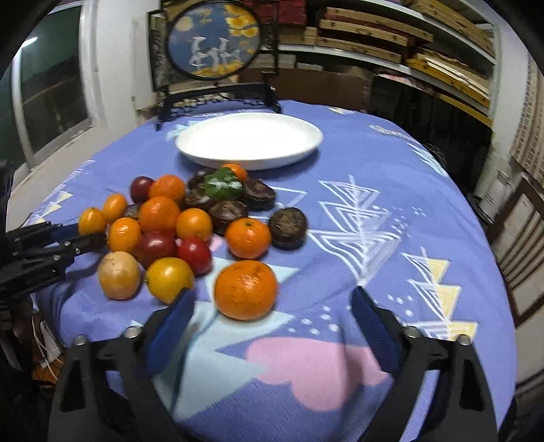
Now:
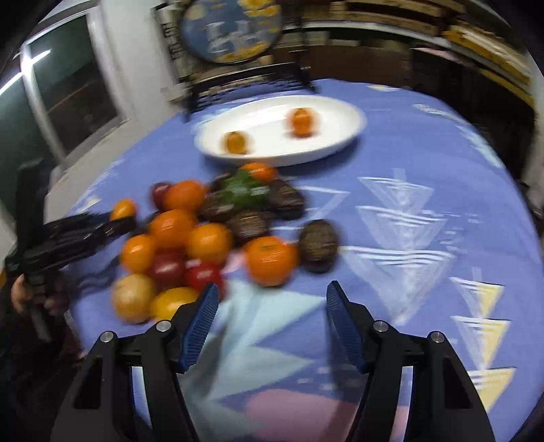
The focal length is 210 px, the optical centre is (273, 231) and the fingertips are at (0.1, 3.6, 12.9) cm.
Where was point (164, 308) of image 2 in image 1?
[159, 274]
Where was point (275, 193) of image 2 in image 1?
[251, 187]
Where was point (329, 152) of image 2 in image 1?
[294, 160]
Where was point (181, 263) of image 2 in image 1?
[171, 238]
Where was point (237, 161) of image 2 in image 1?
[214, 162]
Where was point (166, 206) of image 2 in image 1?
[151, 194]
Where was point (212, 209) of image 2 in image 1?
[195, 199]
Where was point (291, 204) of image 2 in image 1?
[264, 197]
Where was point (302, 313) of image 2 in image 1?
[280, 280]
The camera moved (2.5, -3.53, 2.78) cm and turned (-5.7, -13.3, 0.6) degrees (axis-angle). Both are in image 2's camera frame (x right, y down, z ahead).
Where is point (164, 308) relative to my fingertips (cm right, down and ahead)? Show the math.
Match in image 1: (159, 274)
Lens distortion: too large to triangulate
Depth by eye ~ 11.9 cm
Right of the camera ~ -7.3 cm
Down from the camera ~ 5.1 cm
Offset = (right, down, depth) - fingertips = (-7.3, 5.1, 11.9) - (0.1, 3.6, 12.9) = (-7.4, 1.5, -1.0) cm
Between the fingers? no
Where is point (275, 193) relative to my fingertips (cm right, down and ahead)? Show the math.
Match in image 1: (251, 187)
Lens distortion: small
With the camera's turn undone = (251, 187) rotated by (5.7, 13.3, -0.6) degrees = (299, 164)
Parallax in y = 164 - 193 = -29 px
Pixels from centre = 164 - 231 = -67 px
Depth = (focal length * move down - pixels from centre * move ahead) / parallax = (210 * (-3.53) - (-67) * 2.78) / (-29) = (-741.3 - (-186.26)) / (-29) = -555.04 / (-29) = 19.1 cm
Right of the camera = (x - centre x) * depth / focal length = (275 - 273) * 19.1 / 210 = 0.2 cm
Down from the camera = (y - centre y) * depth / focal length = (193 - 231) * 19.1 / 210 = -3.5 cm
Offset = (right, down, depth) - fingertips = (0.2, -3.5, 19.1) - (0.1, 3.6, 12.9) = (0.1, -7.1, 6.2) cm
Between the fingers? no
